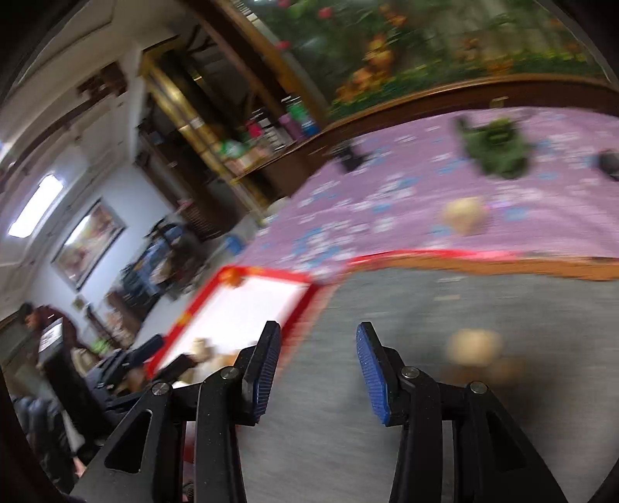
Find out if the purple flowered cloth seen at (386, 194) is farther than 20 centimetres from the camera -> Yes
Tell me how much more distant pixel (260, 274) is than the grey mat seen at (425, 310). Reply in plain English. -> Something like 18.6 centimetres.
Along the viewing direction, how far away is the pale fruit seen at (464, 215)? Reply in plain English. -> The depth is 19.5 centimetres.
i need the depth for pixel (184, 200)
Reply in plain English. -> I'd say 398.5 centimetres.
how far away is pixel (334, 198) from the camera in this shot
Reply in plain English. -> About 44.4 centimetres.
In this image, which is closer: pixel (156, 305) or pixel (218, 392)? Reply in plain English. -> Pixel (218, 392) is closer.
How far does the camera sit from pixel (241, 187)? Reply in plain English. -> About 209.6 centimetres from the camera.
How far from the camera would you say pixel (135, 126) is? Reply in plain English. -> I'd say 243.5 centimetres.
